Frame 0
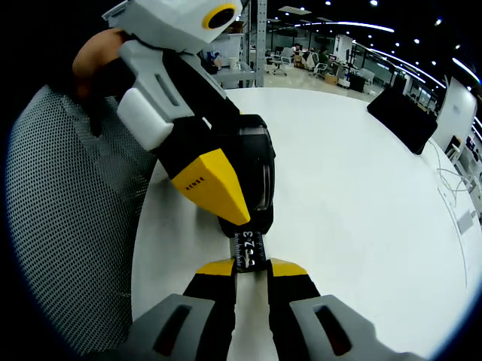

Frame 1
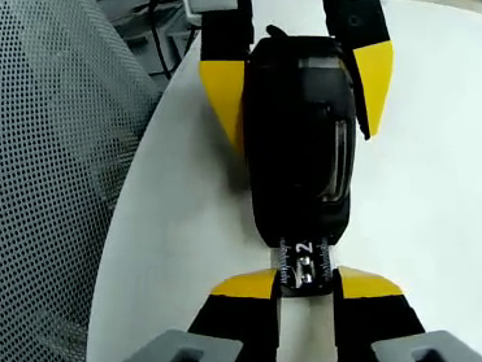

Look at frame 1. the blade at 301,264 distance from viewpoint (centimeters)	12.1
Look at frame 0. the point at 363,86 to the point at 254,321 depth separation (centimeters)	297.0
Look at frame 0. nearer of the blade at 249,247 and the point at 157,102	point at 157,102
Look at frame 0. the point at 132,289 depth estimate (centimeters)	9.9
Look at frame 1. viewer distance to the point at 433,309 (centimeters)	10.4
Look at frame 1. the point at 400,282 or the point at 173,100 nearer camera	point at 400,282
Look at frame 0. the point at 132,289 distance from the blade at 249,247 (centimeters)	12.2
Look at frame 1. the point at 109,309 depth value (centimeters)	13.4
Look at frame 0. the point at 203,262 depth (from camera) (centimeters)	12.4
